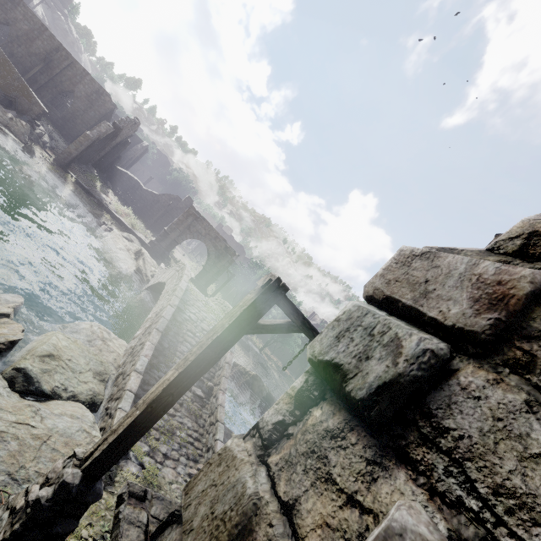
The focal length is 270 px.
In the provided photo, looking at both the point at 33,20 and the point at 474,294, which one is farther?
the point at 33,20

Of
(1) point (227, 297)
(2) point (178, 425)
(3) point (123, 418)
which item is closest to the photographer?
(3) point (123, 418)

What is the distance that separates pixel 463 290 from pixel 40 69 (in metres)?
43.8

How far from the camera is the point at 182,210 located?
3816cm

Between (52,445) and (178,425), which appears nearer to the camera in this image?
(52,445)

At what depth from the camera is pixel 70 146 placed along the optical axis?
23.5m

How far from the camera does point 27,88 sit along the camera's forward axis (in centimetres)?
2272

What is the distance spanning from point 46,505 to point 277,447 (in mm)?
3554

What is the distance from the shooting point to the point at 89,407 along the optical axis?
727cm

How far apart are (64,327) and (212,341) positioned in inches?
384

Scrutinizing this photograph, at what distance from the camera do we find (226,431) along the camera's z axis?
11.4 meters

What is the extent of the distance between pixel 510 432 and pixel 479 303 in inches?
24.3

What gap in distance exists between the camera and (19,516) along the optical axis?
10.6 feet

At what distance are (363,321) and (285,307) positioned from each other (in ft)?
7.30

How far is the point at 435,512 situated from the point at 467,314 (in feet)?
2.92

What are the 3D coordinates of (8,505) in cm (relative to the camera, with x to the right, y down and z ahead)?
(-343, 307, 353)

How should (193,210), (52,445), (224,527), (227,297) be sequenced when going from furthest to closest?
(227,297), (193,210), (52,445), (224,527)

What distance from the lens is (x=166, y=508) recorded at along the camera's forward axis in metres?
2.04

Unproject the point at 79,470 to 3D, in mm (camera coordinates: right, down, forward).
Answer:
(-2418, 2525, 3416)

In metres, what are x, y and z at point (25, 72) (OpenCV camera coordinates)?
(-26.77, -21.69, 29.59)

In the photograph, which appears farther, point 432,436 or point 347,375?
point 347,375

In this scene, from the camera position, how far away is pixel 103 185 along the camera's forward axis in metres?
30.2

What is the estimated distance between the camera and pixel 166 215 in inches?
1483
